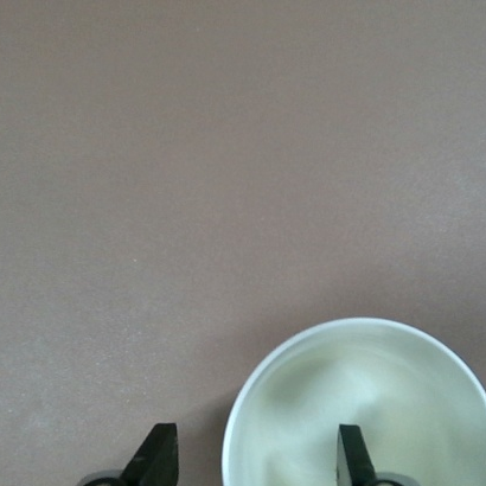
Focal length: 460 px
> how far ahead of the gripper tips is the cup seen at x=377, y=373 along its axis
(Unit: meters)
0.032
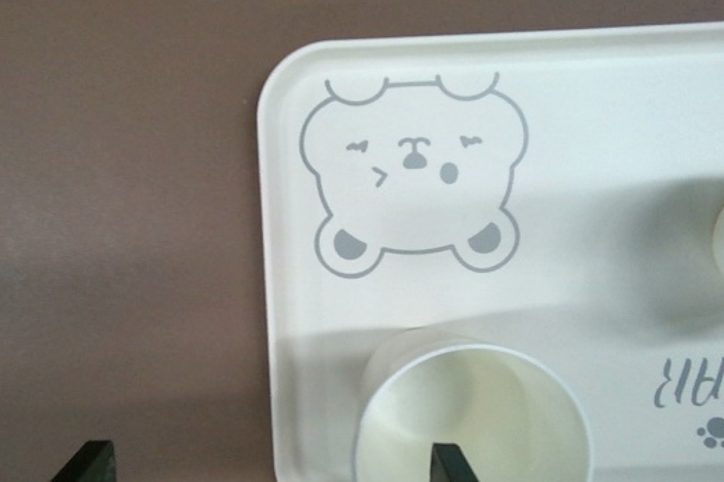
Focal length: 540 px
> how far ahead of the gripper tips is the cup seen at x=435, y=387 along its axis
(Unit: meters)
0.088
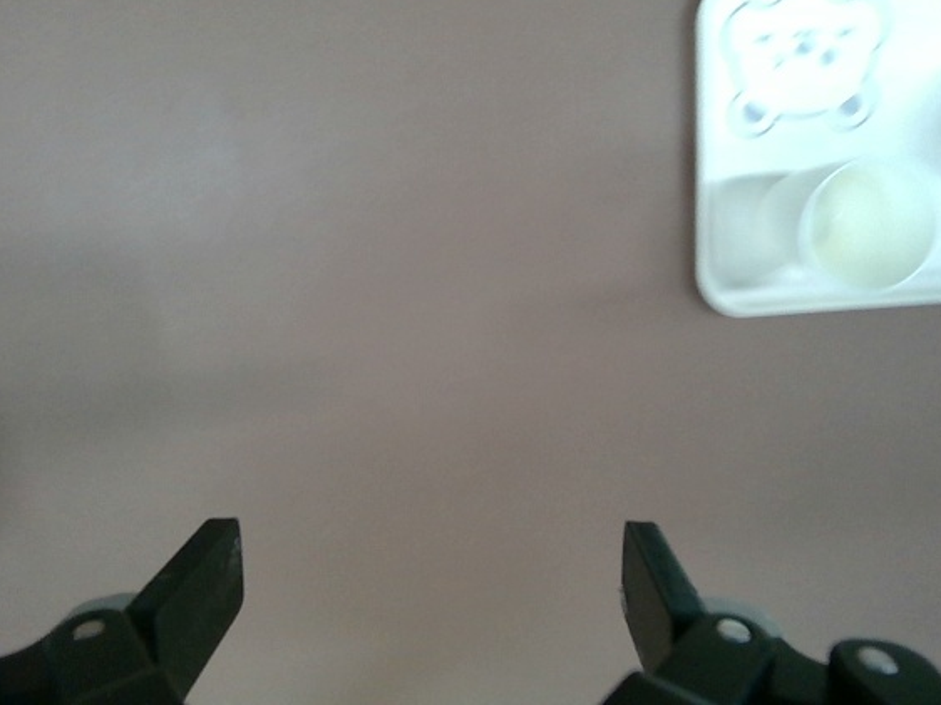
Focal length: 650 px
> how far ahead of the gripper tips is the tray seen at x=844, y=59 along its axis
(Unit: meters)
0.266
